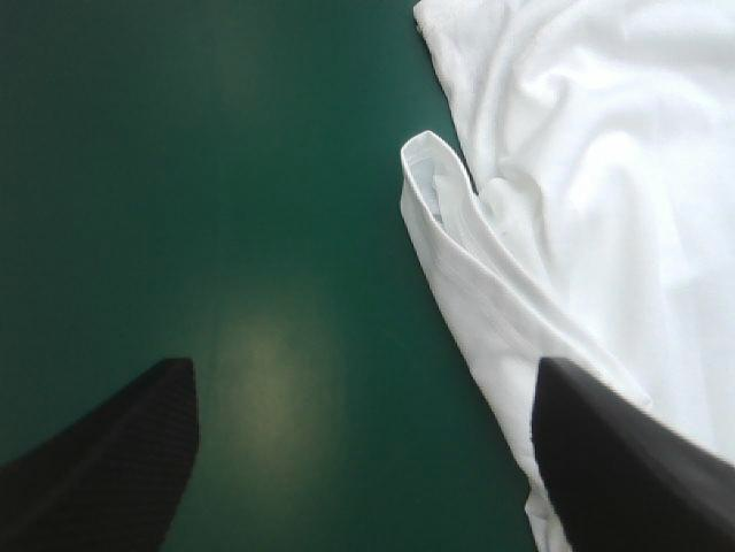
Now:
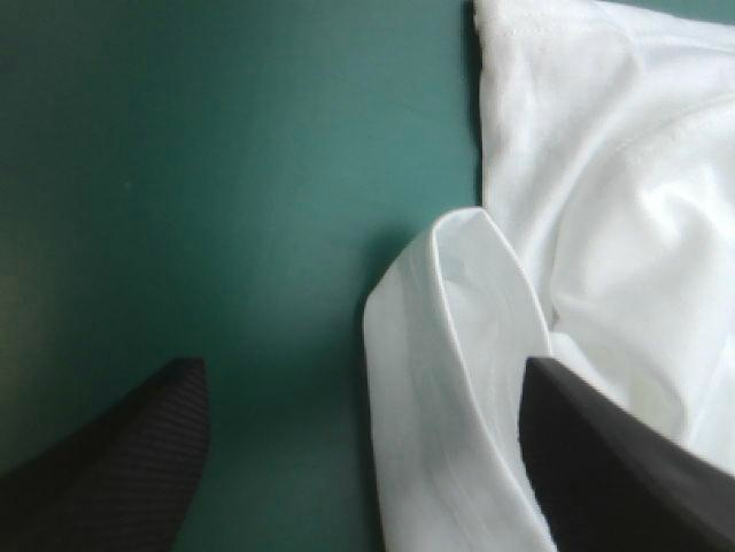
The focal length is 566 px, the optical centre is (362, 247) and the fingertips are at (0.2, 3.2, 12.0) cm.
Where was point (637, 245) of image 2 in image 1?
[529, 115]
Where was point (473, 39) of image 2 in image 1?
[422, 40]
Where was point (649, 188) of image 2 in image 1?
[528, 79]
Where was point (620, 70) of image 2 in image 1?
[503, 17]
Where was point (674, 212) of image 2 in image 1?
[553, 85]
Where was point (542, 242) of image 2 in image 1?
[486, 133]
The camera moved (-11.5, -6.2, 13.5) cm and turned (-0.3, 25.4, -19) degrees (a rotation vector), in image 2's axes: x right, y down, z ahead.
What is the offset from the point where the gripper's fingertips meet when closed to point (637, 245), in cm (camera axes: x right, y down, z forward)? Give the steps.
Match in image 1: (529, 115)
Lens distortion: small
With the camera's turn undone = (529, 115) rotated by (0.3, -25.4, 19) degrees = (310, 136)
Parallax in x = 310 - 637 = -327 px
Pixels from centre = 310 - 362 = -52 px
Depth = (focal length * move right - pixels from centre * move ahead) / parallax = (566 * (-11.5) - (-52) * 13.5) / (-327) = (-6509 - (-702)) / (-327) = -5807 / (-327) = 17.8 cm
Right of the camera ≈ 8.5 cm
Down from the camera ≈ -0.1 cm
From the fingertips = (right, down, depth) - fingertips = (8.5, -0.1, 17.8) - (0.2, 3.2, 12.0) = (8.3, -3.3, 5.8) cm
Between the fingers? no
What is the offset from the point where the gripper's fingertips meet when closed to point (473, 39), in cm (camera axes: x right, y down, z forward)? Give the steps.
Match in image 1: (422, 40)
Lens distortion: small
With the camera's turn undone = (422, 40) rotated by (0.3, -25.4, 19) degrees = (237, 21)
Parallax in x = 237 - 473 = -236 px
Pixels from centre = 237 - 362 = -125 px
Depth = (focal length * move right - pixels from centre * move ahead) / parallax = (566 * (-11.5) - (-125) * 13.5) / (-236) = (-6509 - (-1687.5)) / (-236) = -4821.5 / (-236) = 20.4 cm
Right of the camera = (x - centre x) * depth / focal length = (473 - 362) * 20.4 / 566 = 4.0 cm
Down from the camera = (y - centre y) * depth / focal length = (39 - 247) * 20.4 / 566 = -7.5 cm
From the fingertips = (right, down, depth) - fingertips = (4.0, -7.5, 20.4) - (0.2, 3.2, 12.0) = (3.8, -10.7, 8.4) cm
Between the fingers? no
